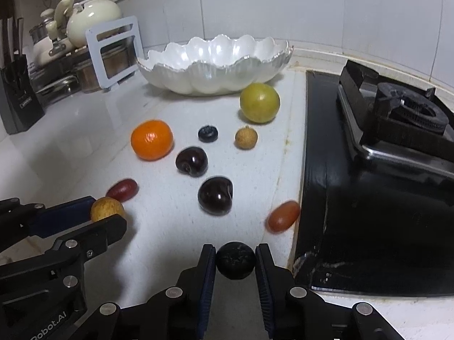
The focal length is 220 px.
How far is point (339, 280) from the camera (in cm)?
12.1
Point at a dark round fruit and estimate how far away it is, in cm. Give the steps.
Pixel: (235, 260)
Opposite edges: (235, 241), (235, 280)
Apparent size = 280 - 241 = 39 px
Real size ≈ 2.1 cm
Distance from the camera = focal length * real size / apparent size = 220 * 2.1 / 39 = 11.8 cm
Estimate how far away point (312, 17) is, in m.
0.362
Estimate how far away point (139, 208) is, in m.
0.180
